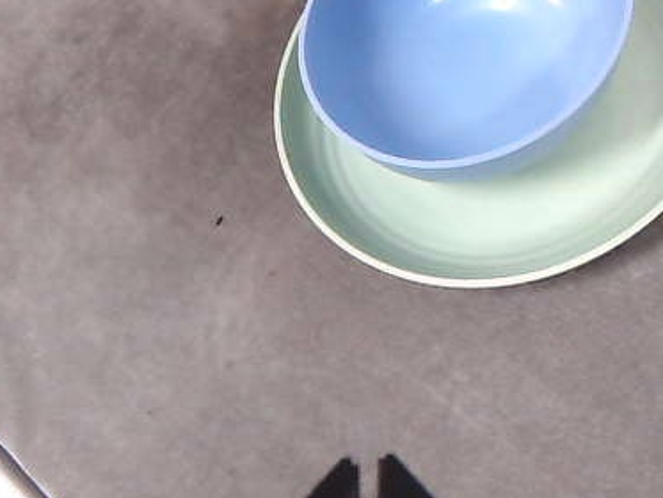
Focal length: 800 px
The surface at (464, 344) has a depth from the camera of 13.3 in.
The distance of the surface at (169, 176) from the surface at (578, 361) is about 8.9 in.
The 3D distance between the surface at (464, 344) and the surface at (495, 306) comes to 0.8 in.
The distance from the surface at (358, 31) to the surface at (178, 278) is 5.8 in.
